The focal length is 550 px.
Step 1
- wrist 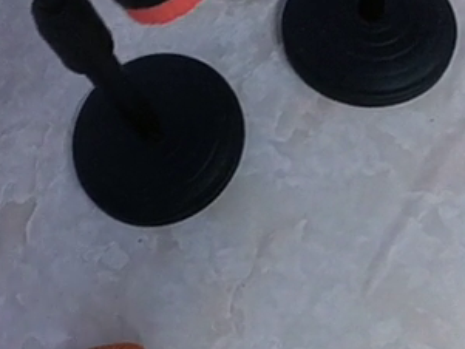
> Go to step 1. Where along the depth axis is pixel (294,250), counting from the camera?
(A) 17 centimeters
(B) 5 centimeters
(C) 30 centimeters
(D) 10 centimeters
C
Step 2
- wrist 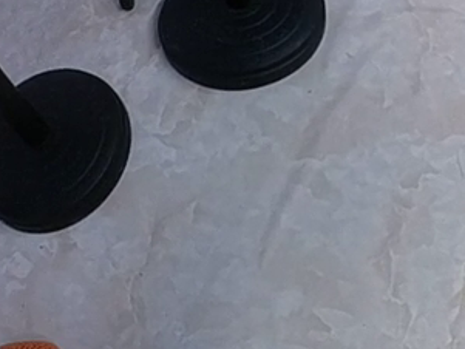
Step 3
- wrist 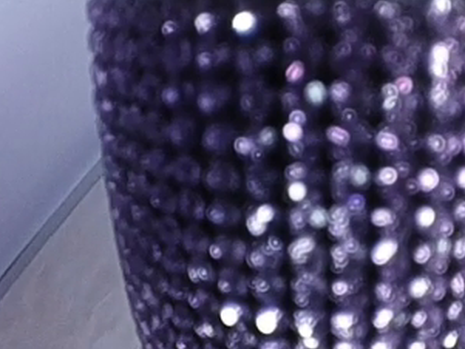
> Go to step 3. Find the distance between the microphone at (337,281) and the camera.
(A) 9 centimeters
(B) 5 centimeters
B
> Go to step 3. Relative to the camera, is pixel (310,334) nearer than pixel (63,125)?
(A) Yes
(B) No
A
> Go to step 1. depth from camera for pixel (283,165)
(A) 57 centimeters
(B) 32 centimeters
B
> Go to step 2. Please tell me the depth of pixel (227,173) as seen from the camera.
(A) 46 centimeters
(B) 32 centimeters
B
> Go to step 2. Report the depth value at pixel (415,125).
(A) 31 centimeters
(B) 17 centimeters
A
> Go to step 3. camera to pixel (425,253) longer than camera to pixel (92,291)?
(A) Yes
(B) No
B
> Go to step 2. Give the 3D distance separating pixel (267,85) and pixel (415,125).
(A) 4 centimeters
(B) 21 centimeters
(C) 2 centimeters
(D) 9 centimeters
D
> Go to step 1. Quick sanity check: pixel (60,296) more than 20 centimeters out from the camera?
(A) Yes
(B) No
A
